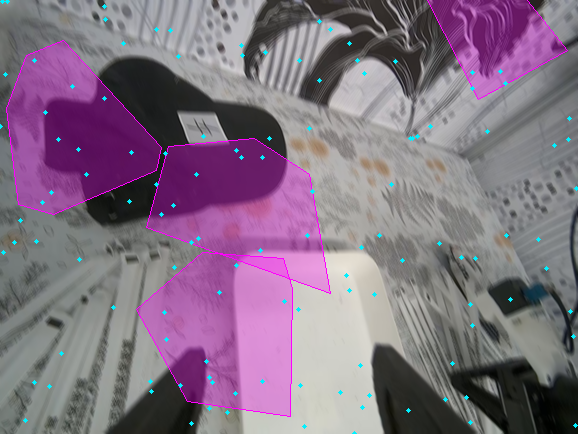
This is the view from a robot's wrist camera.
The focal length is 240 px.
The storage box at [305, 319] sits 275 mm from the camera.
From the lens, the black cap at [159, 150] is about 217 mm away.
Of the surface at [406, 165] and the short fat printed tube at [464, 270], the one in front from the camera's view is the short fat printed tube at [464, 270].
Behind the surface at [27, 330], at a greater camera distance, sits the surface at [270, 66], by 271 mm.
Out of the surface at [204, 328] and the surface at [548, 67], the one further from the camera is the surface at [548, 67].
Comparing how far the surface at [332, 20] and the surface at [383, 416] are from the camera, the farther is the surface at [332, 20].
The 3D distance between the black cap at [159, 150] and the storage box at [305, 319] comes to 220 mm.
